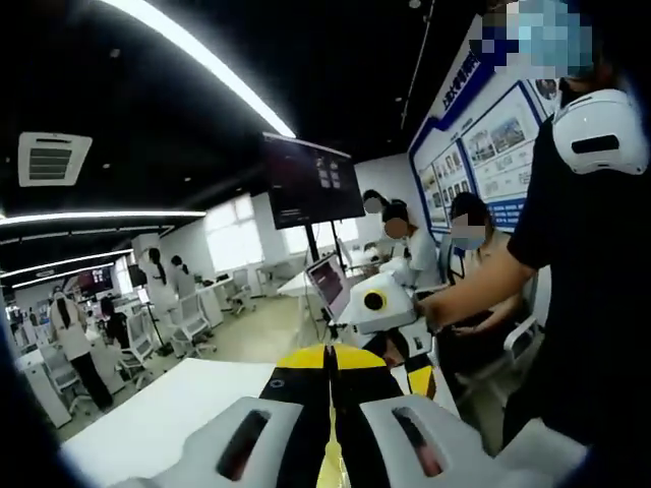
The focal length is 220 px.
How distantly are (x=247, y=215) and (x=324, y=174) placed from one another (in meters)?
4.544

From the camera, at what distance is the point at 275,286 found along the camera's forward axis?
15.605 feet

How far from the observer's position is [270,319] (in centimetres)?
345.0

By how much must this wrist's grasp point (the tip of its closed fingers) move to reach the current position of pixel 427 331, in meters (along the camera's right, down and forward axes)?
(0.105, 0.041, 0.071)

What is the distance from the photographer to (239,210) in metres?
4.989

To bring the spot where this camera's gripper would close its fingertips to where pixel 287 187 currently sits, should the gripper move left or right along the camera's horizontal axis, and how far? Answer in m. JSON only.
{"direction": "left", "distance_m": 0.143}

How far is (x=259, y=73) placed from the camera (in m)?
1.501

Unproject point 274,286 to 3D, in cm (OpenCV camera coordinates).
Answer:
(-127.1, 95.8, 475.9)

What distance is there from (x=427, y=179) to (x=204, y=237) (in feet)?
17.798

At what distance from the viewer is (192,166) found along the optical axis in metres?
2.887

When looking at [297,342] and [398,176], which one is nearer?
[297,342]

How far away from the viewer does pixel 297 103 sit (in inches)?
87.20

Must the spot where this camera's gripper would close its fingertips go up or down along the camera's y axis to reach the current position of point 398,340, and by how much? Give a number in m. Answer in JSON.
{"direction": "down", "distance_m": 0.063}

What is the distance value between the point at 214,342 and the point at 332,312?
2.985 metres

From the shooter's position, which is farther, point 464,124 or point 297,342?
point 297,342

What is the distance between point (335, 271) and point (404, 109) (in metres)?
3.060

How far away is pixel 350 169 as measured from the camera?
106.9 cm

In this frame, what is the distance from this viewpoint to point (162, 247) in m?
5.195

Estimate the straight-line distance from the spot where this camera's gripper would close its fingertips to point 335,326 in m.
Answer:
0.727

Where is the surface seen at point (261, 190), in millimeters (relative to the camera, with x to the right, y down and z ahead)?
(-1642, -1301, 4939)

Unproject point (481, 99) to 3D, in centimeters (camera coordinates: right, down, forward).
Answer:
(131.2, -125.4, 118.3)

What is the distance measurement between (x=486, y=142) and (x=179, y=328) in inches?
154.28

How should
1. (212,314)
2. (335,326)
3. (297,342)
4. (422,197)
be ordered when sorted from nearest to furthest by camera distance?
1. (335,326)
2. (297,342)
3. (212,314)
4. (422,197)

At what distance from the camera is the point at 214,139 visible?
245.2cm

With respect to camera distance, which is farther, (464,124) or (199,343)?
(199,343)

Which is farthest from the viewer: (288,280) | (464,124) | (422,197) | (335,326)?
(288,280)

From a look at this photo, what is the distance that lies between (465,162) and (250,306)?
14.910ft
